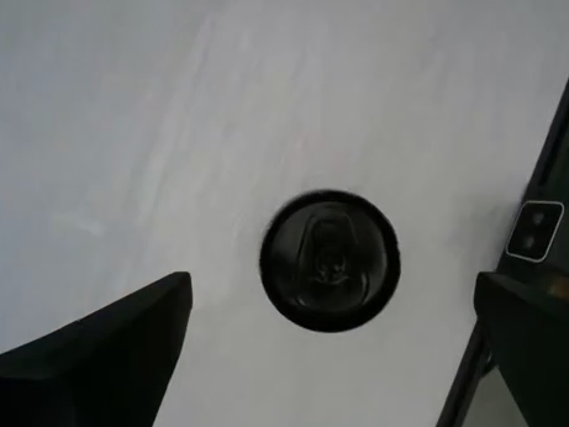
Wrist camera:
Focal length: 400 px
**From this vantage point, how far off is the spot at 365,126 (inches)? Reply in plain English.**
Relative to the camera, the spot at 365,126 sits at a depth of 12 in.

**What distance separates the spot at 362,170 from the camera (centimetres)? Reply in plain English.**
Seen from the camera, the spot at 362,170 lies at a depth of 31 cm.

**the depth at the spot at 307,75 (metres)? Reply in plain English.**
In camera coordinates, the spot at 307,75 has a depth of 0.31 m.

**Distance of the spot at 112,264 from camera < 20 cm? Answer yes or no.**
no

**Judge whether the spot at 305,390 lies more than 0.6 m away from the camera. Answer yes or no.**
no

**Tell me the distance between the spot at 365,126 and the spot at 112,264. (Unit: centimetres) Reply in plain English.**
The straight-line distance between the spot at 365,126 and the spot at 112,264 is 22 cm.

